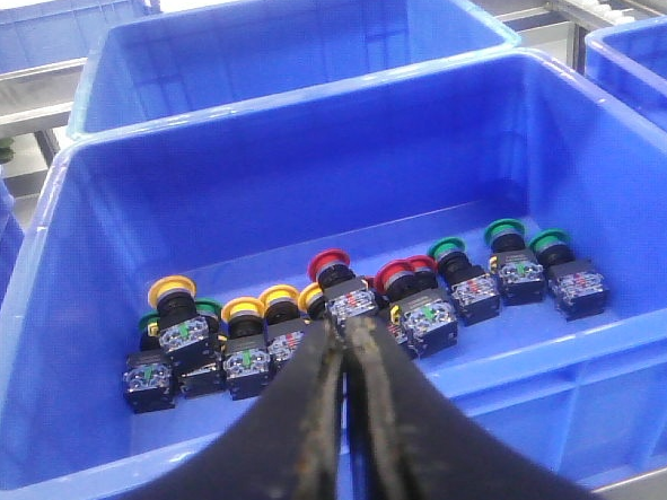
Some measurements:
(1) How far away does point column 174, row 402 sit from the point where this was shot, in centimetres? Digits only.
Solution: 44.5
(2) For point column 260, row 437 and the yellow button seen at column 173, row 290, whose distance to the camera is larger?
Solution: yellow button seen at column 173, row 290
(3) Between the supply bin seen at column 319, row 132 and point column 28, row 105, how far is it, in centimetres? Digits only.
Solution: 80.1
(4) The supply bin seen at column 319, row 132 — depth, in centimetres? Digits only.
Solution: 49.5
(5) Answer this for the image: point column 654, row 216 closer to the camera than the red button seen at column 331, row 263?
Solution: Yes
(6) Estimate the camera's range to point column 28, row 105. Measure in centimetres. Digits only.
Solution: 104.5
